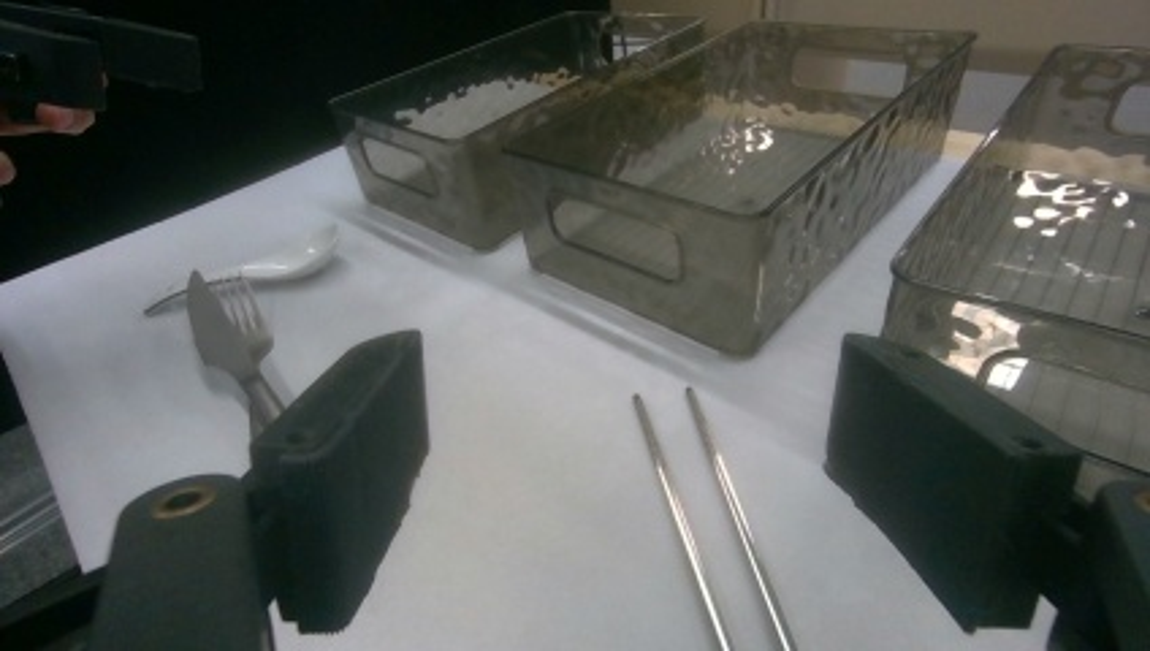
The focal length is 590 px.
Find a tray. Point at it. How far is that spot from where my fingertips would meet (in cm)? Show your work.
Where the fingertips would meet: pixel (621, 360), depth: about 11.2 cm
Tray: pixel (711, 180), depth: about 40.9 cm
Ahead = object depth - fingertip depth = 40.9 - 11.2 = 29.7 cm
Right of the fingertips: about 8.7 cm
Down from the fingertips: about -10.7 cm
Total distance = sqrt(ahead^2 + right^2 + down^2) = sqrt(29.7^2 + 8.7^2 + (-10.7)^2) = 32.7 cm
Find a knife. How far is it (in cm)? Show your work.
Location: (221, 345)
Edge pixels: (209, 364), (244, 340)
Size in the image = sqrt((244 - 209)^2 + (364 - 340)^2) = 42 px
Actual size: about 2.3 cm
Depth = focal length * actual size / size in the image = 590 * 2.3 / 42 = 32.3 cm
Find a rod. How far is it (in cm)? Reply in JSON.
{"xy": [771, 603], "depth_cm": 18.8}
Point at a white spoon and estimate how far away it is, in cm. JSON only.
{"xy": [294, 264], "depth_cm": 38.9}
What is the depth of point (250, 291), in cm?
37.0
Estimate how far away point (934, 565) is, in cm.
7.5
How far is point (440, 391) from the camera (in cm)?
28.5
